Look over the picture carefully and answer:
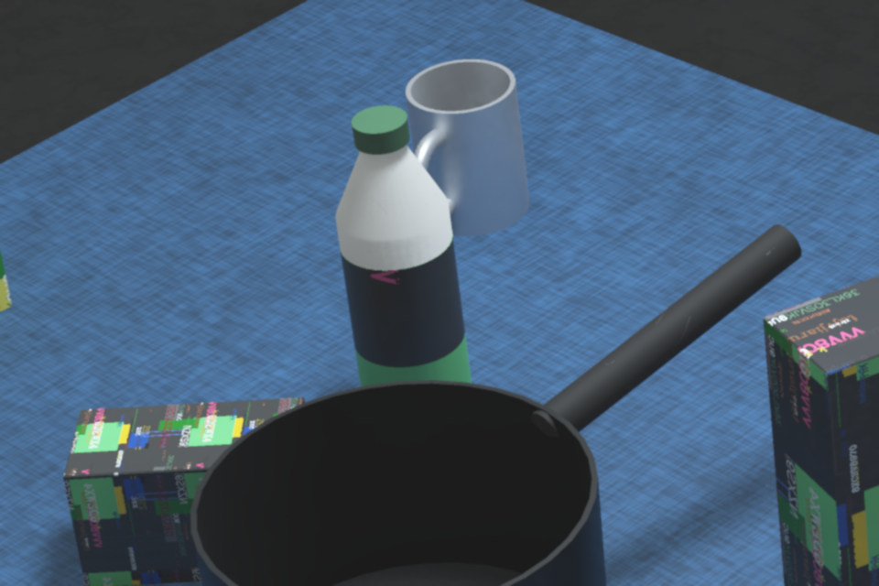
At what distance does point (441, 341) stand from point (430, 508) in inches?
5.05

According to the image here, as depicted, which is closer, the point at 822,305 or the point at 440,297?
the point at 822,305

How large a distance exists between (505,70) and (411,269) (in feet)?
0.87

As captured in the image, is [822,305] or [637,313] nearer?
[822,305]

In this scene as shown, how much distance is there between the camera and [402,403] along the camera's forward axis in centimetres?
189.7

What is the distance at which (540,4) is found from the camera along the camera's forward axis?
4.42m

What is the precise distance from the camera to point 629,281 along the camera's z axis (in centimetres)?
216.7

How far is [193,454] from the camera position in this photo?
1934 millimetres

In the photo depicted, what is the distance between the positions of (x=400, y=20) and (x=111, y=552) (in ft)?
2.06

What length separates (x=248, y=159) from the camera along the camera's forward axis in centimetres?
234.0

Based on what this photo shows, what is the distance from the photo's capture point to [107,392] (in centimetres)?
212.9

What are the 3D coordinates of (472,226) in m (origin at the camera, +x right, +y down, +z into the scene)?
(0.019, -0.040, 2.227)

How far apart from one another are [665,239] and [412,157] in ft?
0.86

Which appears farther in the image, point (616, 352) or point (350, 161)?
point (350, 161)

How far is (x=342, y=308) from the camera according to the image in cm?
217.8

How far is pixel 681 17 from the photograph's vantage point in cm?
434.9

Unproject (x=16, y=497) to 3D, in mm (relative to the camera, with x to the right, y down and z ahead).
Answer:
(-234, 113, 2049)
